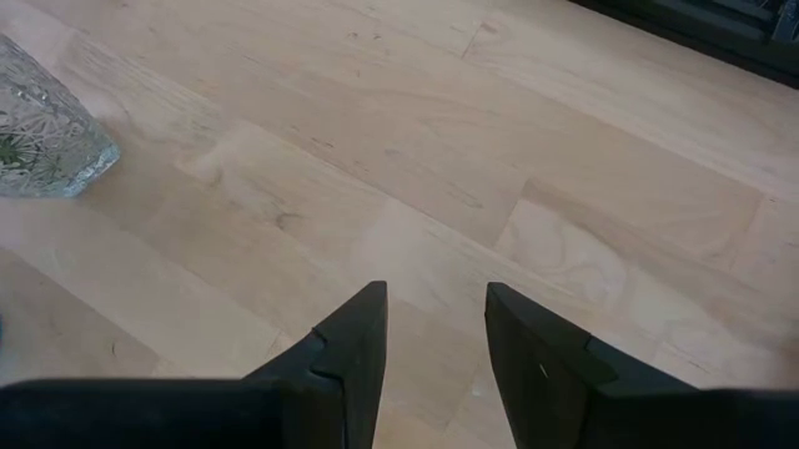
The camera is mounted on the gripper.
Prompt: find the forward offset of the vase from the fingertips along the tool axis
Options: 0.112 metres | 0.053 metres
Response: 0.112 metres

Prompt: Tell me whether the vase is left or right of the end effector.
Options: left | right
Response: left

